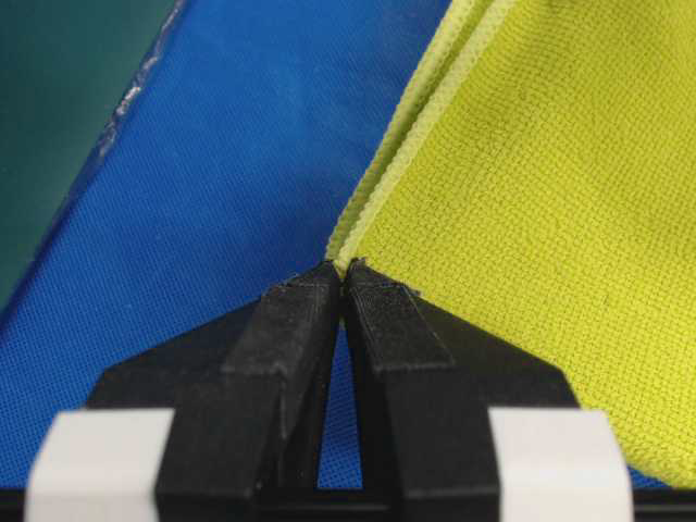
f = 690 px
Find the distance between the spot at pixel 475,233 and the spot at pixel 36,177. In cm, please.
Estimated: 12.7 centimeters.

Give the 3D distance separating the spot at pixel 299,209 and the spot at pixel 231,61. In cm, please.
It comes to 5.4 centimeters.

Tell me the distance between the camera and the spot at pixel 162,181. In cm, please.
Around 20.1 centimeters.

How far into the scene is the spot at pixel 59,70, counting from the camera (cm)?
I'd say 20.9 centimeters.

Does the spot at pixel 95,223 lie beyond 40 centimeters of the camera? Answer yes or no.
No

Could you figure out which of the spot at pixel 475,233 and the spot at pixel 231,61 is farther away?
Probably the spot at pixel 231,61.

